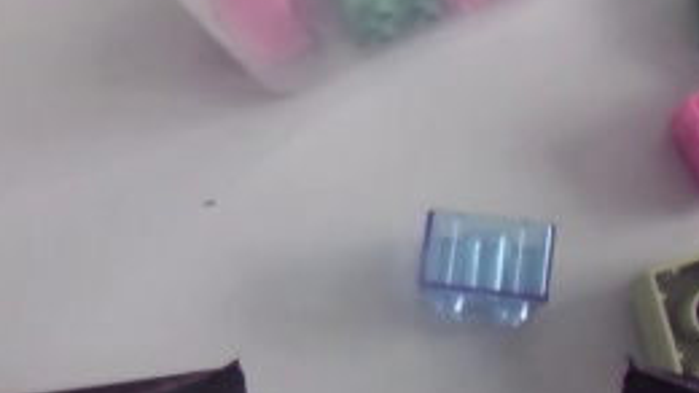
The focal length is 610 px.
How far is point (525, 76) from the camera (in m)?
0.189
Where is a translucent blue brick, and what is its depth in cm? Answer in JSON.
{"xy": [485, 254], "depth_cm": 14.3}
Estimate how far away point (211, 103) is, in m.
0.192
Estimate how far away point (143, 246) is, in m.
0.180
